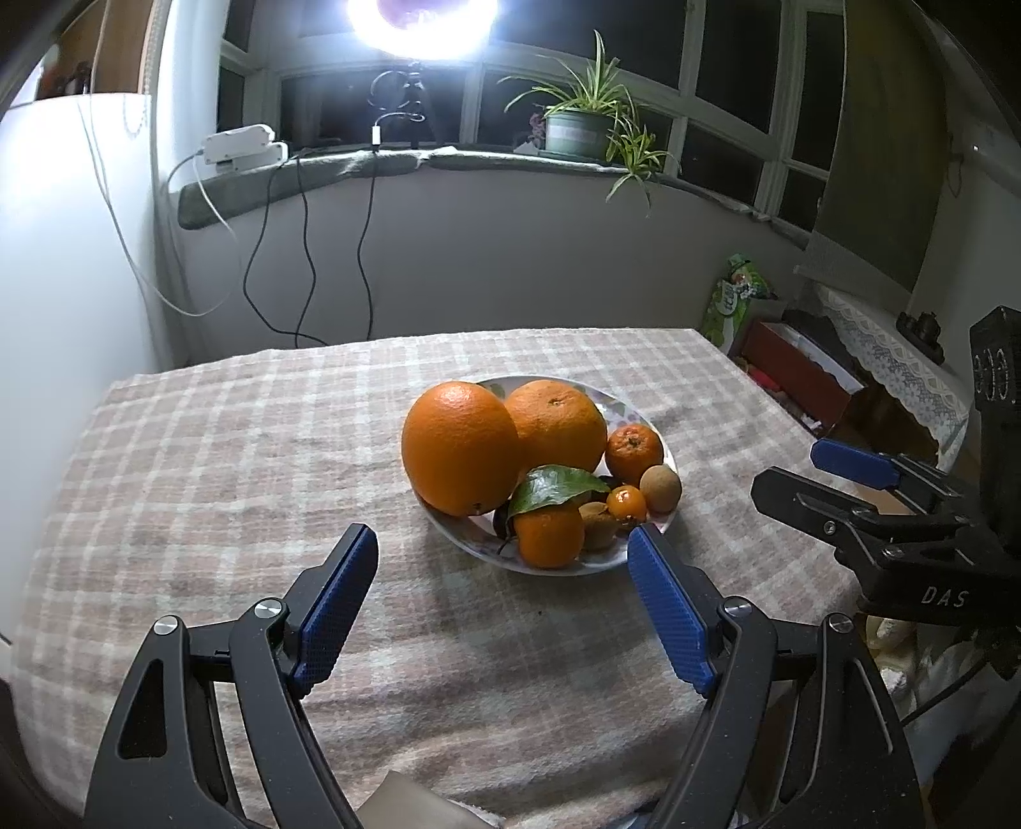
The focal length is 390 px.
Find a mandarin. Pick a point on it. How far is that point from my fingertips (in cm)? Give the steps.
Where the fingertips would meet: at (502, 527), depth ~ 13.1 cm
Mandarin: at (633, 444), depth ~ 23.9 cm
Ahead = object depth - fingertip depth = 23.9 - 13.1 = 10.8 cm
Right of the fingertips ~ 8.2 cm
Down from the fingertips ~ -2.2 cm
Total distance = sqrt(ahead**2 + right**2 + down**2) = sqrt(10.8**2 + 8.2**2 + (-2.2)**2) = 13.7 cm
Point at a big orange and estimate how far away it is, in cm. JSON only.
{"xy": [460, 446], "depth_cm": 18.4}
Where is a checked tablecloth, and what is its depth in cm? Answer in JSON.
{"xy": [211, 460], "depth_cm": 25.3}
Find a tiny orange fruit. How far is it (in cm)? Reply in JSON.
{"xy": [626, 503], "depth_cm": 21.6}
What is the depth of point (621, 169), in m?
0.605
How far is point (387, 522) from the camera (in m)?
0.238
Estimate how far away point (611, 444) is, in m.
0.248
